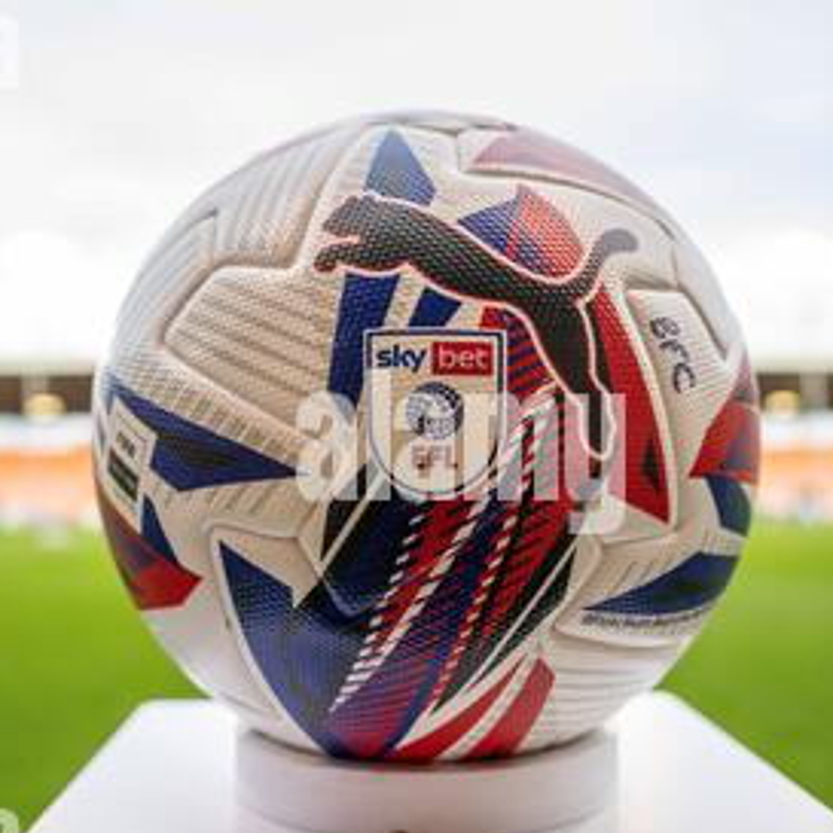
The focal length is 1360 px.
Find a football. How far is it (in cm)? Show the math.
Position in the image: (425, 437)
Edges: (96, 443), (755, 437)
Apparent span = √((755 - 96)² + (443 - 437)²) = 659 px
Actual span ≈ 22.0 cm
Depth = focal length × actual span / apparent span = 1360 × 22.0 / 659 = 45.4 cm
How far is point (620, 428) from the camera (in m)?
0.450
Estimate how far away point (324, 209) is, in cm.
45.6
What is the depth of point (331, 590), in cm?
44.7
